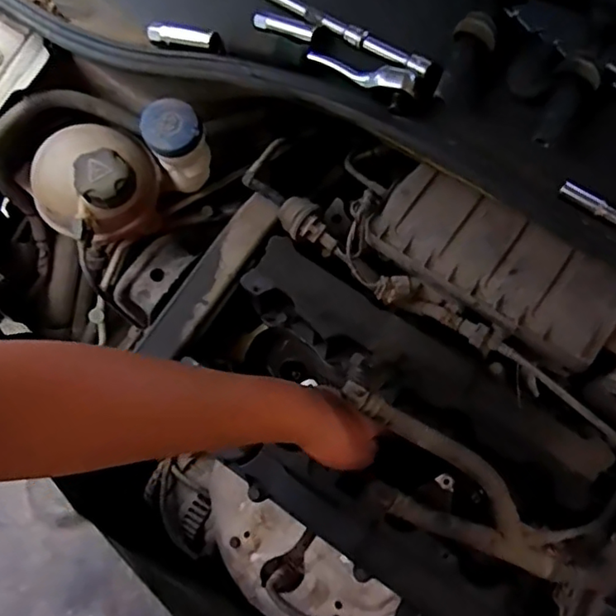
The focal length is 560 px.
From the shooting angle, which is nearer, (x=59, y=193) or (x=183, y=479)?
(x=59, y=193)

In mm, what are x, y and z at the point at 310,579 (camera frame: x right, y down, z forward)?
(4, 300, 605)

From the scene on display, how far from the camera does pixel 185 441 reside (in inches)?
15.92

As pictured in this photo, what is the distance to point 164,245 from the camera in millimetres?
712

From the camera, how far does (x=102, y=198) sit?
607mm

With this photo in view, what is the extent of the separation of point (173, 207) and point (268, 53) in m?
0.264

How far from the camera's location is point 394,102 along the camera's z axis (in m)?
0.463

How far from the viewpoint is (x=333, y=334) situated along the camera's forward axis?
532mm

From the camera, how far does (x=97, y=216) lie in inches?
25.20

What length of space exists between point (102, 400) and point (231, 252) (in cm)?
24.8

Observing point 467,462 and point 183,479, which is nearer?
point 467,462

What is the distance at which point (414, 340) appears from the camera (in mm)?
509

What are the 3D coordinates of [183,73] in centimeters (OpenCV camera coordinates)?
(-11.1, -21.4, 55.6)

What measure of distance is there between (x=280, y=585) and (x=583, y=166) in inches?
20.45

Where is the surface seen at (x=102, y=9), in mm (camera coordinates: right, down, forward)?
(-206, -304, 635)

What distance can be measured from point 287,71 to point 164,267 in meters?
0.293

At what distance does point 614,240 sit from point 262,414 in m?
0.293

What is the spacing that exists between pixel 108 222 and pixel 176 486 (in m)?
0.338

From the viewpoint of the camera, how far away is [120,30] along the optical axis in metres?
0.633

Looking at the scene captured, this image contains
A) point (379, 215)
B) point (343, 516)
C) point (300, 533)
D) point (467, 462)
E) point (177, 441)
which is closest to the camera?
point (177, 441)

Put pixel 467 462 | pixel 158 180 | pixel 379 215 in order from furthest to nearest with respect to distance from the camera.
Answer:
pixel 158 180
pixel 379 215
pixel 467 462

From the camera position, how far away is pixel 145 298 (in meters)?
0.707

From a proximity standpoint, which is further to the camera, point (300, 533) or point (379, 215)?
point (300, 533)
